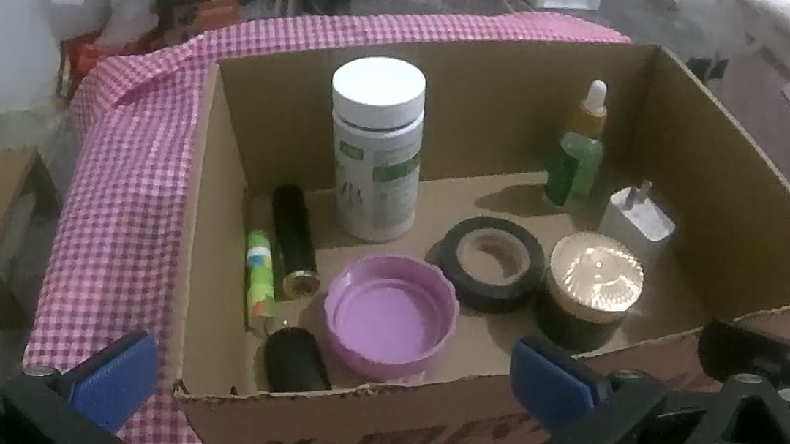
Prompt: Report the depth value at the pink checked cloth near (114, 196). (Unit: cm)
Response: about 38.3 cm

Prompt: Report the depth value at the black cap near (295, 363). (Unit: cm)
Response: about 27.1 cm

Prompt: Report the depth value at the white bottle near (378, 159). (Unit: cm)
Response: about 30.1 cm

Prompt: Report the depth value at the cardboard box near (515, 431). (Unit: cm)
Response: about 21.6 cm

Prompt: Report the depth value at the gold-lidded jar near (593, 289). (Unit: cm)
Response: about 26.9 cm

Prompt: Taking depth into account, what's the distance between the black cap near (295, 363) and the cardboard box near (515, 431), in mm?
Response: about 114 mm

